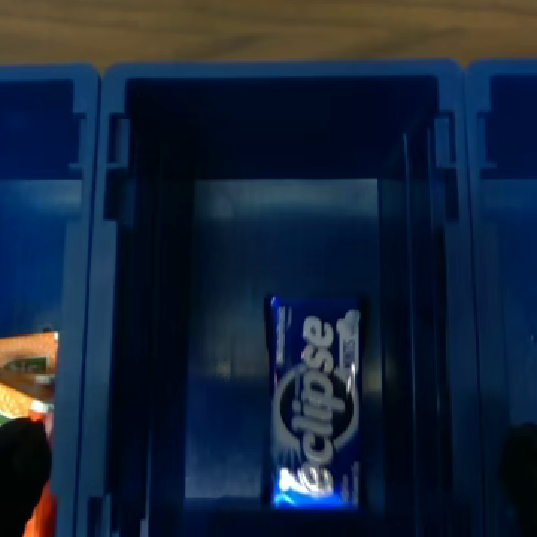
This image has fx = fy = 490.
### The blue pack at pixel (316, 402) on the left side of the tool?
No

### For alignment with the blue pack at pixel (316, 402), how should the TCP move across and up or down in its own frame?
Right 0.5 inches, down 1.9 inches

